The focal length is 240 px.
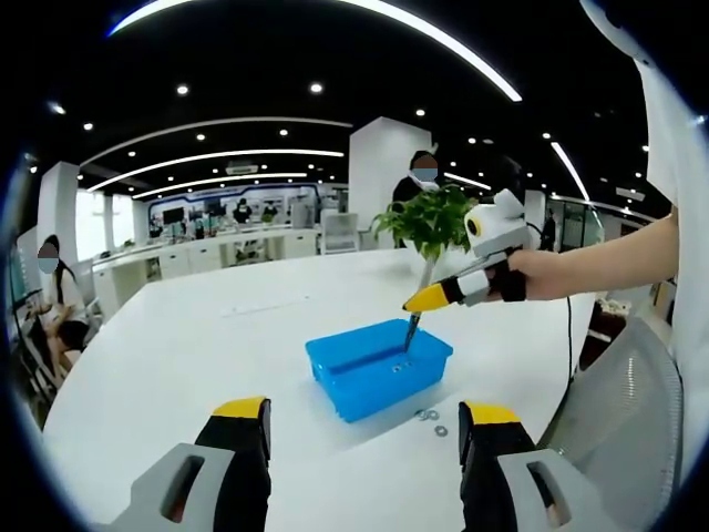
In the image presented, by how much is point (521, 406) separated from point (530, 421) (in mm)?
30

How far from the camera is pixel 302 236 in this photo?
2.738 m

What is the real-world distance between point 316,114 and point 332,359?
12.556 feet

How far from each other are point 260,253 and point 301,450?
441.7 cm

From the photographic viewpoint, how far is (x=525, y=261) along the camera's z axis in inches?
8.73

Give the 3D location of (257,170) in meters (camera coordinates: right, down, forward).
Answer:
(-2.434, -2.616, 4.295)

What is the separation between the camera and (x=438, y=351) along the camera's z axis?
0.311m

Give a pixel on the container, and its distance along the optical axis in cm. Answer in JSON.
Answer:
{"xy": [380, 364], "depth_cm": 34.1}

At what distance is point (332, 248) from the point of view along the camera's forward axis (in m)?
2.956

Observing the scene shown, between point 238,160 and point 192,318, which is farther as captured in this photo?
point 238,160

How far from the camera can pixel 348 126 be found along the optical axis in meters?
3.297

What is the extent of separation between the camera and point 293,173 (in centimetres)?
456.9

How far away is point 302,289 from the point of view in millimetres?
681

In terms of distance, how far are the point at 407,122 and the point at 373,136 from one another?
2.268 ft

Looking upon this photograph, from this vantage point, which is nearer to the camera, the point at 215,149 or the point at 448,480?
the point at 448,480

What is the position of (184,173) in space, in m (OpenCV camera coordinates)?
(-4.195, -2.630, 3.642)

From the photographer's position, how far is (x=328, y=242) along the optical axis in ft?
9.575

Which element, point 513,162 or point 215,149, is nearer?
point 513,162

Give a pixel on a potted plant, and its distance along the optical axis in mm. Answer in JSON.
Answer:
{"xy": [432, 216], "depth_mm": 691}
